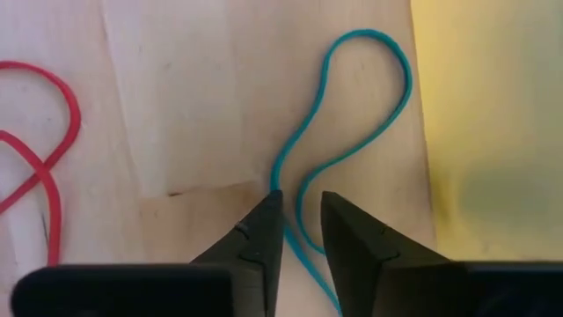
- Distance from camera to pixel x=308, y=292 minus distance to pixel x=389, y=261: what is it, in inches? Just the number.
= 2.0
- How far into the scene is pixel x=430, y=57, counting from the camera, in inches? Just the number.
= 4.3
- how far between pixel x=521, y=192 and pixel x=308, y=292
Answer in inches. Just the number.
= 3.7
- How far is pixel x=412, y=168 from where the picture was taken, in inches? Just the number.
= 4.4
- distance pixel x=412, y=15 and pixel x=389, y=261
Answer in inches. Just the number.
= 3.7
